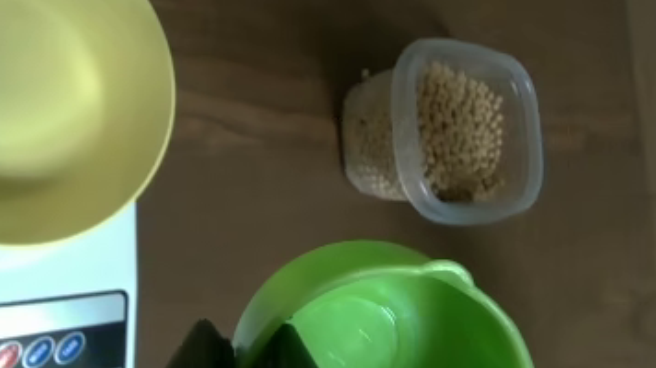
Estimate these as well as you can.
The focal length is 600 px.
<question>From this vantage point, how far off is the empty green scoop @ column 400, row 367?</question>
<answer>I'd say 11.4 cm.</answer>
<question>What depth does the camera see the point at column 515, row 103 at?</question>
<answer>Close to 47.7 cm.</answer>
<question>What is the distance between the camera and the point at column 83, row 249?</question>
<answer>I'd estimate 26.7 cm.</answer>
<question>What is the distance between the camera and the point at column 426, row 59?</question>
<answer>Its depth is about 39.5 cm.</answer>
